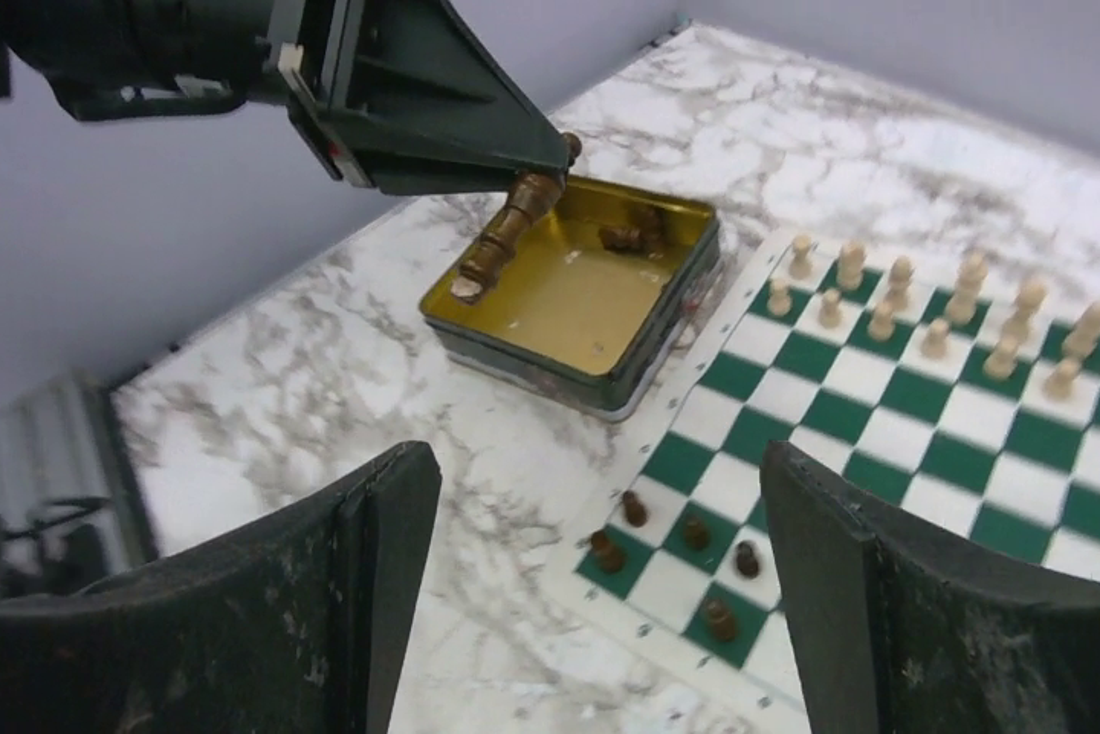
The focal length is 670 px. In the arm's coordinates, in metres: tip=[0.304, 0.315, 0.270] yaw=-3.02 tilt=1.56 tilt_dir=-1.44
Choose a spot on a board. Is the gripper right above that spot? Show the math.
Board: at (1090, 496)
Going straight down, the gripper lands at: (696, 712)
Offset right in the image: about 0.225 m
Offset up in the image: about 0.097 m
Image right, in the arm's axes = (cos(yaw), sin(yaw)) = (cos(-3.02), sin(-3.02)) = (-0.993, -0.121)
Image up, in the arm's axes = (-sin(yaw), cos(yaw)) = (0.121, -0.993)
Move = offset right * image right + offset up * image up = 0.225 * (-0.993, -0.121) + 0.097 * (0.121, -0.993) = (-0.212, -0.124) m
Target = tip + move = (0.304, 0.315) + (-0.212, -0.124) = (0.092, 0.191) m
Distance to move = sqrt((-0.212)^2 + (-0.124)^2) = 0.246 m
Lined up (within 0.02 m)? 0.246 >= 0.02, so no
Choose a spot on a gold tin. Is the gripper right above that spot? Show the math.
Gold tin: at (569, 332)
Going straight down, the gripper lands at: (696, 712)
Offset right in the image: about -0.077 m
Offset up in the image: about 0.266 m
Image right, in the arm's axes = (cos(yaw), sin(yaw)) = (cos(-3.02), sin(-3.02)) = (-0.993, -0.121)
Image up, in the arm's axes = (-sin(yaw), cos(yaw)) = (0.121, -0.993)
Move = offset right * image right + offset up * image up = -0.077 * (-0.993, -0.121) + 0.266 * (0.121, -0.993) = (0.109, -0.255) m
Target = tip + move = (0.304, 0.315) + (0.109, -0.255) = (0.413, 0.060) m
Distance to move = sqrt(0.109^2 + (-0.255)^2) = 0.277 m
Lined up (within 0.02 m)? 0.277 >= 0.02, so no
